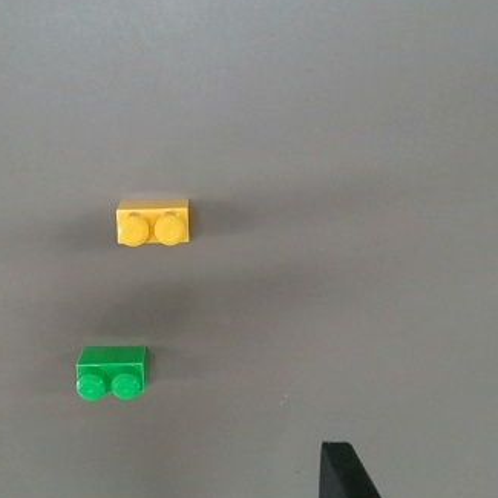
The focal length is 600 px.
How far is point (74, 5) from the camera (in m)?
0.50
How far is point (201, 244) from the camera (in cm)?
55.4
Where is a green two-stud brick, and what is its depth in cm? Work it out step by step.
Location: (112, 373)
Edges: (75, 373), (146, 373)
Size in the image = 146 - 75 = 71 px
Physical size ≈ 6.5 cm
Distance = focal length * physical size / size in the image = 600 * 6.5 / 71 = 54.9 cm
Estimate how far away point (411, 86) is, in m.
0.52
